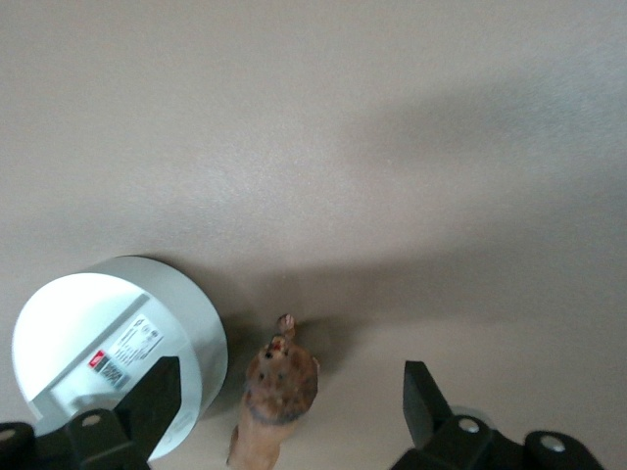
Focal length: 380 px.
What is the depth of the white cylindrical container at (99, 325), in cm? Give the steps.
Real span ≈ 12.2 cm
Edges: (14, 329), (225, 376)
Span in the image = √((225 - 14)² + (376 - 329)²) = 216 px
Distance from the camera = focal length × real span / span in the image = 380 × 12.2 / 216 = 21.5 cm
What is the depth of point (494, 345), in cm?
21.1
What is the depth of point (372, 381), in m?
0.227
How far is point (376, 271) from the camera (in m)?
0.213
